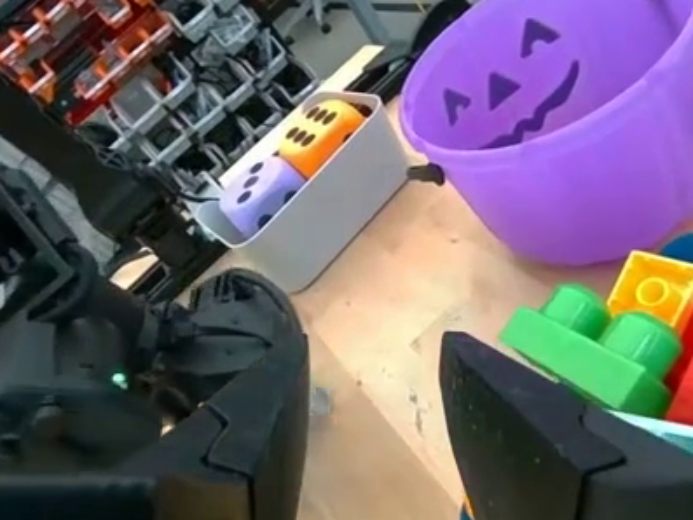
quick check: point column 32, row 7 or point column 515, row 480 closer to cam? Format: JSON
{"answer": "point column 515, row 480"}
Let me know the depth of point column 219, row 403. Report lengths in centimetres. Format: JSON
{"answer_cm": 7.4}
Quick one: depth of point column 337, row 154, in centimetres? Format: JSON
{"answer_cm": 49.5}
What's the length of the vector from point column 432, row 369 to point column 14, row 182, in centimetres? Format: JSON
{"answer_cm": 27.7}
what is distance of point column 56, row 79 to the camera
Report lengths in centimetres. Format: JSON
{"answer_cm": 199.8}
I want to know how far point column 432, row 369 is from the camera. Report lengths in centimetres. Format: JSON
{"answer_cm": 39.3}
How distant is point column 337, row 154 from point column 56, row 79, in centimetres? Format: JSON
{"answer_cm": 191.9}
